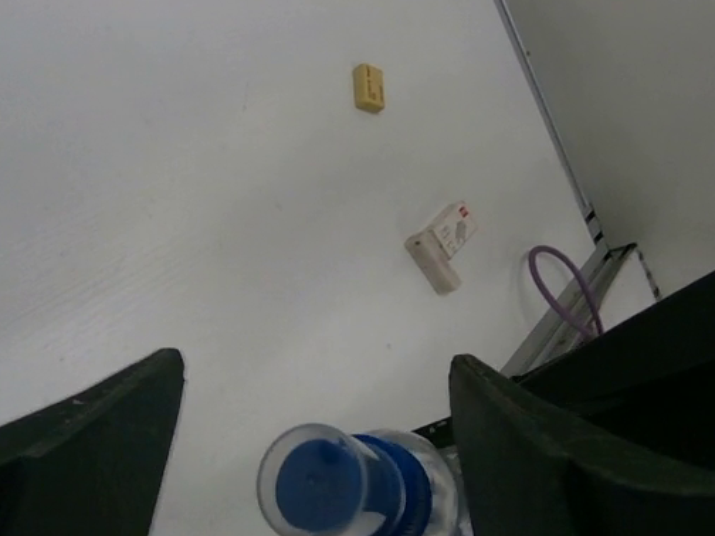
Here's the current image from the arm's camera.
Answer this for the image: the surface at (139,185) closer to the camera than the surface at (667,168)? yes
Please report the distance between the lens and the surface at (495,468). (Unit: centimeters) about 10.5 cm
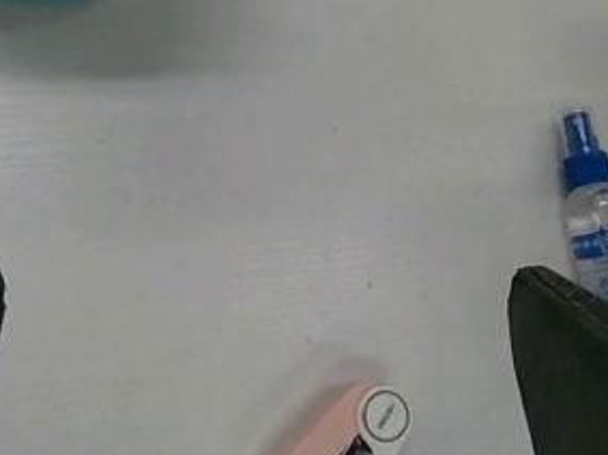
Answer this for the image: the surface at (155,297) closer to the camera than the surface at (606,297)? yes
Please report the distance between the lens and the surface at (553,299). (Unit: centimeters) about 12.7 cm
